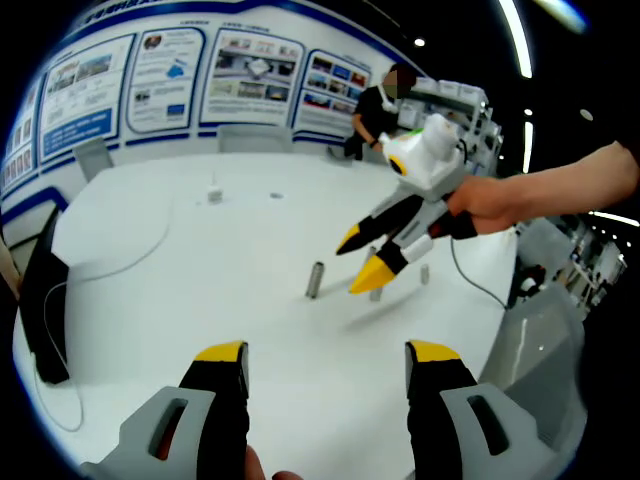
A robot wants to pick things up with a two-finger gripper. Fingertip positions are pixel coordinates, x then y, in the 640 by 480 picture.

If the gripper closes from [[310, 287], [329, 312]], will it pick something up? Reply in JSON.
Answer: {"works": false, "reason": "finger_hits_object"}

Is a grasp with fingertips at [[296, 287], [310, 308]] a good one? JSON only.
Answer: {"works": false, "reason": "misses"}

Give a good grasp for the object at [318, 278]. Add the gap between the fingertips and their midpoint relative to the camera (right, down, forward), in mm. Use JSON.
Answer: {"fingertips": [[308, 274], [321, 290]], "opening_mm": 33, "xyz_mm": [-11, 50, 277]}

